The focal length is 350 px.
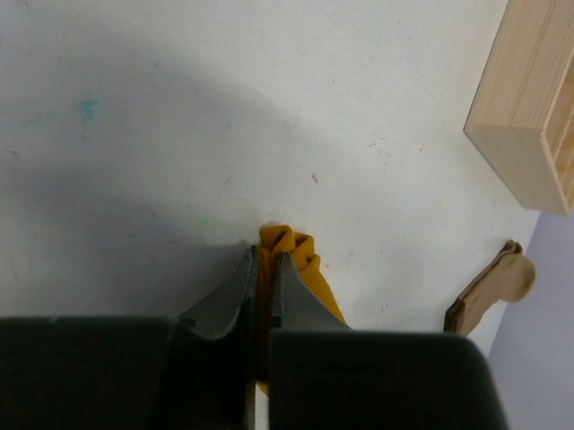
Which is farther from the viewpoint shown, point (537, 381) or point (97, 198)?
point (537, 381)

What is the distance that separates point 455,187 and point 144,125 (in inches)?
10.67

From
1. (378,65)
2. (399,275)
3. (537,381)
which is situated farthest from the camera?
(537,381)

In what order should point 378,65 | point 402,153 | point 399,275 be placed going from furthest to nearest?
point 399,275, point 402,153, point 378,65

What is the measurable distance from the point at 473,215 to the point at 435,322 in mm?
119

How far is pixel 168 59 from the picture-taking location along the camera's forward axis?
11.0cm

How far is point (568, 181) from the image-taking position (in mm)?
404

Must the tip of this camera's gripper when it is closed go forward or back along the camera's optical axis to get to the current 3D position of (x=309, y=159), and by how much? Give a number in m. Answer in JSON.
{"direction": "forward", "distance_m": 0.018}

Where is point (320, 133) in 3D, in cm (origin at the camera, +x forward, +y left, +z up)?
(16.8, -1.7, 4.0)

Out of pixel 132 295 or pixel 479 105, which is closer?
pixel 132 295

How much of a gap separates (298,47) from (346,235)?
0.11 m

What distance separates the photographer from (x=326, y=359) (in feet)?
0.10

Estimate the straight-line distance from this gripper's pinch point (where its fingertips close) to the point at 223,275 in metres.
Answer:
0.02

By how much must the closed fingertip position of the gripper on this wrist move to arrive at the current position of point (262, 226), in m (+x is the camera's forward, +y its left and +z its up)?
(0.009, 0.005, 0.014)

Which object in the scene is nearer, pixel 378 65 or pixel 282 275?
pixel 282 275

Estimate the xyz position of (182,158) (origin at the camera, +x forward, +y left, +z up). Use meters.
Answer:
(0.123, 0.036, 0.021)

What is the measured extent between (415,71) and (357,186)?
0.08 m

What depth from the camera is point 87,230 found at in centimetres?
10.8

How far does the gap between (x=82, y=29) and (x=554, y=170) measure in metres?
0.36

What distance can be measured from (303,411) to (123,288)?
109 millimetres

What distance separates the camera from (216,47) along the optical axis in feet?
0.40

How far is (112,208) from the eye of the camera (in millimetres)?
111

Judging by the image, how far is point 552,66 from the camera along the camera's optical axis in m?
0.25

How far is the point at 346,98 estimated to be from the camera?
6.84 inches

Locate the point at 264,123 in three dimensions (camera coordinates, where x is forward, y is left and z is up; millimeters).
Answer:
(143, 9, 38)

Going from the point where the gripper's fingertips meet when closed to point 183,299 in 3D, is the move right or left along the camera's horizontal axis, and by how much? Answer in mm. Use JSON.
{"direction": "left", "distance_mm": 35}

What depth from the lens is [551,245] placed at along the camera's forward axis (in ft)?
2.01
